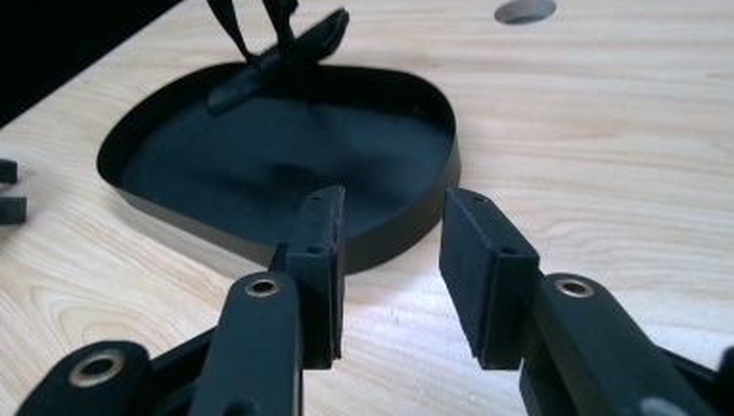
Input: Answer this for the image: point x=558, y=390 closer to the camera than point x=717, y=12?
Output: yes
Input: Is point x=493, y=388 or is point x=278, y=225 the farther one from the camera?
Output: point x=278, y=225
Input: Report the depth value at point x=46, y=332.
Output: 25.0 centimeters
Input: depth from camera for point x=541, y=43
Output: 31.6 centimeters
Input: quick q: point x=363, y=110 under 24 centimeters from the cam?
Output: no
